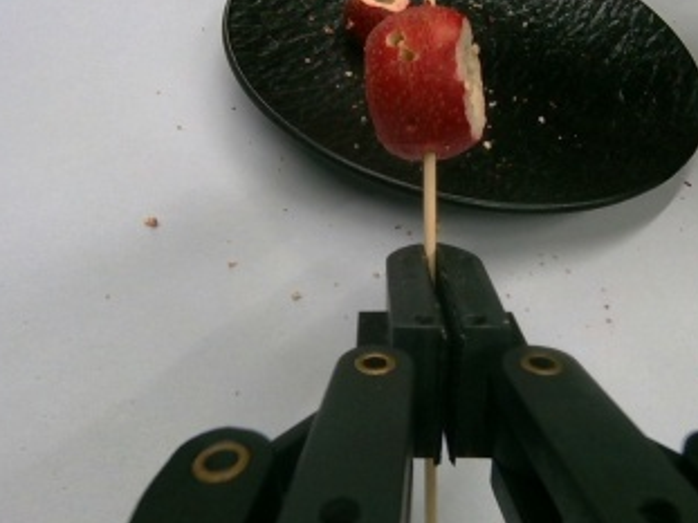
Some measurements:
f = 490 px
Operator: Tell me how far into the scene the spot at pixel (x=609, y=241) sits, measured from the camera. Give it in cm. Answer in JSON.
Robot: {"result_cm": 17.6}
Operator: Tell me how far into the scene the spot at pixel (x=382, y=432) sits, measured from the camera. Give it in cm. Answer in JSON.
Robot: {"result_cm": 5.8}
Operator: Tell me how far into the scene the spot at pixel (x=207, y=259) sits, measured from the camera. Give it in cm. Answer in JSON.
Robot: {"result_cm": 16.1}
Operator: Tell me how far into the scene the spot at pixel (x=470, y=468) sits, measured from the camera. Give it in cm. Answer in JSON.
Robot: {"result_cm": 11.9}
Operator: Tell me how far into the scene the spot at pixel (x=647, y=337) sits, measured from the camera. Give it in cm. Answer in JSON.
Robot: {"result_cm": 15.3}
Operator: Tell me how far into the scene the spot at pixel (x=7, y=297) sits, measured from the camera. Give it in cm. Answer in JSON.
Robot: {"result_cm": 14.9}
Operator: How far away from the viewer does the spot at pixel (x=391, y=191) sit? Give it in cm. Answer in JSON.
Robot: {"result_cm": 18.3}
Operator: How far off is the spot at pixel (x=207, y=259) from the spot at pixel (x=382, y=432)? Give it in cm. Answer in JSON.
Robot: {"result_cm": 11.6}
